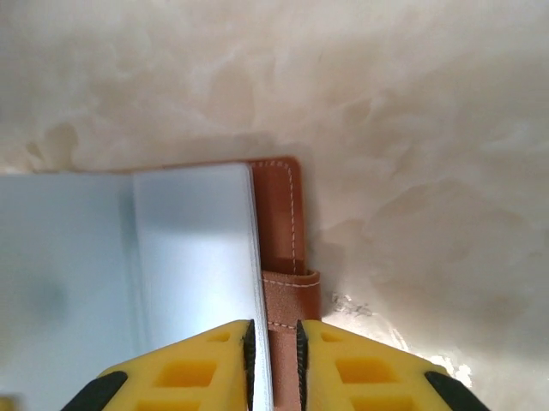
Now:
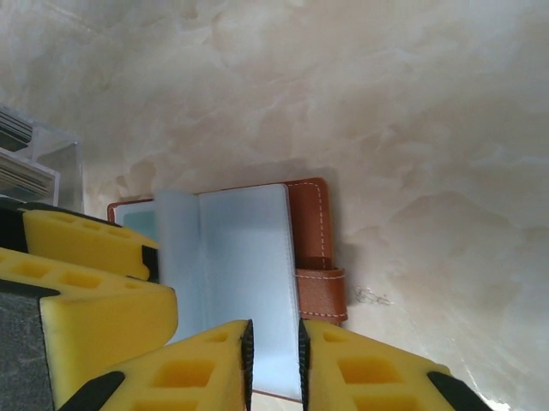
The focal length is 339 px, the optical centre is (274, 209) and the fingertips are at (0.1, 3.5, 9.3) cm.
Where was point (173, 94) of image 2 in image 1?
[97, 37]
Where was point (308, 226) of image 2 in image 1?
[275, 218]
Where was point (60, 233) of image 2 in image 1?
out of view
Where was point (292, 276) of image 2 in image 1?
[258, 280]
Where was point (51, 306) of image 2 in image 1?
out of view
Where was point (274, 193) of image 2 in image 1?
[233, 175]
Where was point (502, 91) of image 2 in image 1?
[532, 49]
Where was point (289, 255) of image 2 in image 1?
[254, 254]
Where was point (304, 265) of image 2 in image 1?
[271, 268]
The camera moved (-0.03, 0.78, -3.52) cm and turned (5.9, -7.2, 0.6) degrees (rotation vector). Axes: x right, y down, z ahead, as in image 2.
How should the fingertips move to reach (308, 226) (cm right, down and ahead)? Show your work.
Match in image 1: (275, 218)
Lens distortion: small
Corrected for the turn = (275, 218) rotated by (-5.9, 7.2, -0.6) degrees = (318, 253)
Shift in y = 253 - 226 = 27 px
Pixels from centre = 253 - 209 = 44 px
Depth = (focal length * move down - pixels from centre * move ahead) / shift = (339 * 0.78 - 44 * (-3.52)) / 27 = (264.42 - (-154.88)) / 27 = 419.3 / 27 = 15.5 cm
Right of the camera = (x - centre x) * depth / focal length = (308 - 274) * 15.5 / 339 = 1.6 cm
Down from the camera = (y - centre y) * depth / focal length = (226 - 209) * 15.5 / 339 = 0.8 cm
From the fingertips = (right, down, depth) - fingertips = (1.6, 0.8, 15.5) - (0.1, 3.5, 9.3) = (1.5, -2.7, 6.2) cm
Would the fingertips close on that exact spot? no
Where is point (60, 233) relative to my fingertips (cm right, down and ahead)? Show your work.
Match in image 1: out of view, so can't triangulate
Estimated depth: about 13.1 cm
Right of the camera = (x - centre x) * depth / focal length = (60 - 274) * 13.1 / 339 = -8.3 cm
Down from the camera = (y - centre y) * depth / focal length = (233 - 209) * 13.1 / 339 = 0.9 cm
From the fingertips = (right, down, depth) - fingertips = (-8.3, 0.9, 13.1) - (0.1, 3.5, 9.3) = (-8.4, -2.6, 3.8) cm
Would the fingertips close on that exact spot? no
